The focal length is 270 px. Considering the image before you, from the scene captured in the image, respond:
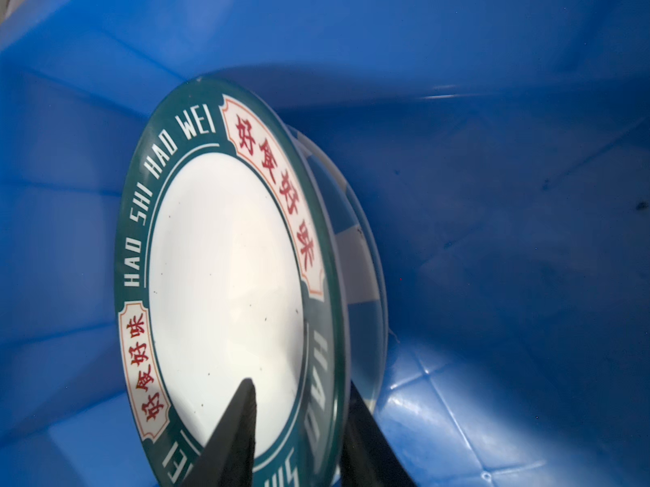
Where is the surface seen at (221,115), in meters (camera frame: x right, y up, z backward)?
(-0.042, 0.049, -0.106)

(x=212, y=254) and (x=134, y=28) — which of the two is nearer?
(x=134, y=28)

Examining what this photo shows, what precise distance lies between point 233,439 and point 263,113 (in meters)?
0.087

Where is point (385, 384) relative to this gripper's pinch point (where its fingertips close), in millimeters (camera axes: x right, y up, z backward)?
(38, -12, -35)

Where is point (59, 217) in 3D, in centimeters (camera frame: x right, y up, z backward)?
(-17.7, 1.6, -16.2)

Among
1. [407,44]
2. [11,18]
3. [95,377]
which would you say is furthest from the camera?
[95,377]

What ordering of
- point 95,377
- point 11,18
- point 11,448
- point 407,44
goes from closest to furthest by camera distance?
point 407,44, point 11,18, point 11,448, point 95,377

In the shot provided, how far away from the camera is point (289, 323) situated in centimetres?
12.0

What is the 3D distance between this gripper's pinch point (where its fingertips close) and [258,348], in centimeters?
4.0

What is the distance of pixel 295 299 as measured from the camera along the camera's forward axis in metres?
0.117

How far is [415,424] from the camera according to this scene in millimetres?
123

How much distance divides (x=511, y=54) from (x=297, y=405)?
132 millimetres

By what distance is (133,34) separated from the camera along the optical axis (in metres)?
0.100

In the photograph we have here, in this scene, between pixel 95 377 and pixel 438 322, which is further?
pixel 95 377

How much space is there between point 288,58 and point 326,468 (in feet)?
0.407

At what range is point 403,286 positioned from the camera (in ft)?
0.410

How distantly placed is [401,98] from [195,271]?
5.30 inches

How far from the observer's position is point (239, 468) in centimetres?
6.8

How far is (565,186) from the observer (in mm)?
101

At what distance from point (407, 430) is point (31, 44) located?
0.797 feet

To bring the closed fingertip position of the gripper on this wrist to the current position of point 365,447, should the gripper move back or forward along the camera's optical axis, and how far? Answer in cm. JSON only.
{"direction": "back", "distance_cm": 2.9}

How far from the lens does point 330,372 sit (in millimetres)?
69

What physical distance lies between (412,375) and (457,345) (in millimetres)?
23

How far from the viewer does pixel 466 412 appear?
0.115 meters

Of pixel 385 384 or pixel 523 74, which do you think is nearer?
pixel 523 74

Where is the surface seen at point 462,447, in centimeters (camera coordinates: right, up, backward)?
(5.3, -7.5, -11.6)

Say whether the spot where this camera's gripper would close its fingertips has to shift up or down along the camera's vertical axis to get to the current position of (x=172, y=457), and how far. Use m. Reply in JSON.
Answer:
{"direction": "down", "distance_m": 0.065}
